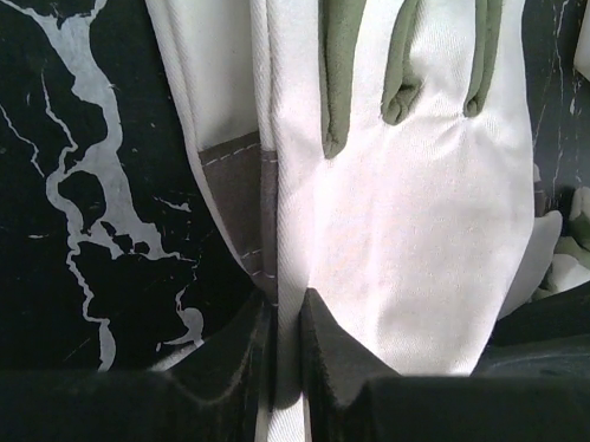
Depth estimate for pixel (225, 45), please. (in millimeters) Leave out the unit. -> 117
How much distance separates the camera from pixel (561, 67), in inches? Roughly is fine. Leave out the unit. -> 10
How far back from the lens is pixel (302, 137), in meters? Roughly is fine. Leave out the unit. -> 0.12
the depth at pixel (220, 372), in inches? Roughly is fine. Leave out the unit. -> 3
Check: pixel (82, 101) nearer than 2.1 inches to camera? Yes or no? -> No
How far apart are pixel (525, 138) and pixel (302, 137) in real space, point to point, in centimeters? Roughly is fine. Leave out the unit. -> 13
